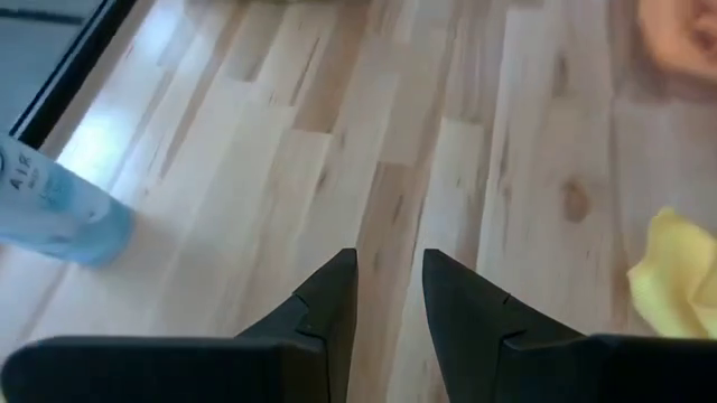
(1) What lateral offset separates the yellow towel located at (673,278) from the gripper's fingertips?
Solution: right 17.4 cm
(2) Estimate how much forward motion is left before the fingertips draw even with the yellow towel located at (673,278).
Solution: 8.8 cm
